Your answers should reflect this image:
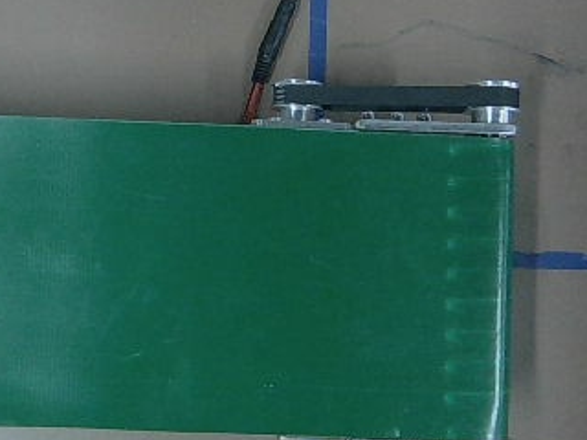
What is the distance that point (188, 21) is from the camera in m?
0.474

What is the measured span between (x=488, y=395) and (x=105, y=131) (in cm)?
22.7

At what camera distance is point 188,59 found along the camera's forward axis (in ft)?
1.555

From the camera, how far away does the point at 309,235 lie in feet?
1.374

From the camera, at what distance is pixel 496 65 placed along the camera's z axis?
49.3 centimetres

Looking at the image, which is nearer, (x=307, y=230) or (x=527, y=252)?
(x=307, y=230)

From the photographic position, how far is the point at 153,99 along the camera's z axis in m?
0.472

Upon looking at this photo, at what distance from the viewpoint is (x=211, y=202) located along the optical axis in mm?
414

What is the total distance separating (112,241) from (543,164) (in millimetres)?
250

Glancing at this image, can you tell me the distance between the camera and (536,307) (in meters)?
0.498

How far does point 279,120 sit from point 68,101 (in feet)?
0.404

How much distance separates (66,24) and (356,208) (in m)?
0.195

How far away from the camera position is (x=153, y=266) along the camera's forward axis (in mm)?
412

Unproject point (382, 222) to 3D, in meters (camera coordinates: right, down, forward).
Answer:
(0.043, 0.001, 0.422)

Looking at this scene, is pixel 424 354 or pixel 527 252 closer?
pixel 424 354

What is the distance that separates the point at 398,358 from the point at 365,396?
2.5cm

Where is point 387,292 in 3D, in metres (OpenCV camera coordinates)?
(0.046, 0.035, 0.423)

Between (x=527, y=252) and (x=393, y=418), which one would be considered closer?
(x=393, y=418)

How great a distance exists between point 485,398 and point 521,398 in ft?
0.261

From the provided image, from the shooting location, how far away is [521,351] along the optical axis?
49.7cm

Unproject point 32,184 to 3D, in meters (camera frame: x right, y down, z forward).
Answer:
(-0.128, -0.017, 0.406)
